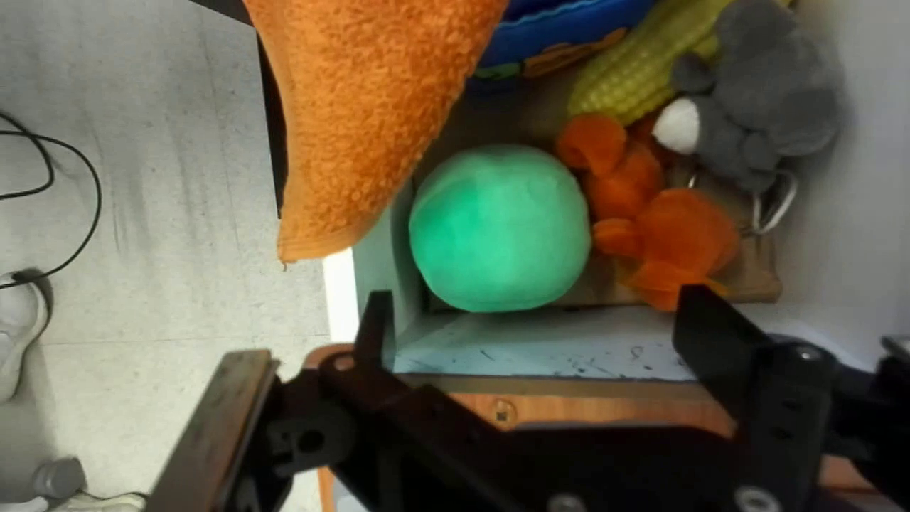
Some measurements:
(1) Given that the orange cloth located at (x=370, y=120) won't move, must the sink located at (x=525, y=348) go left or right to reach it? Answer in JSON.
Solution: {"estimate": "left"}
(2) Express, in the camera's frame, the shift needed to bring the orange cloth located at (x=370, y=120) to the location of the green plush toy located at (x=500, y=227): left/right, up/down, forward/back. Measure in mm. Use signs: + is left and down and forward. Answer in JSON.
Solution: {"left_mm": -37, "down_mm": 25, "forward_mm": 44}
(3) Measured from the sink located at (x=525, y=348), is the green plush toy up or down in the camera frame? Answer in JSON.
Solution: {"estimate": "up"}
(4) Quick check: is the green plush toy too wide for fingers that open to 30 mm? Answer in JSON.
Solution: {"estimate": true}
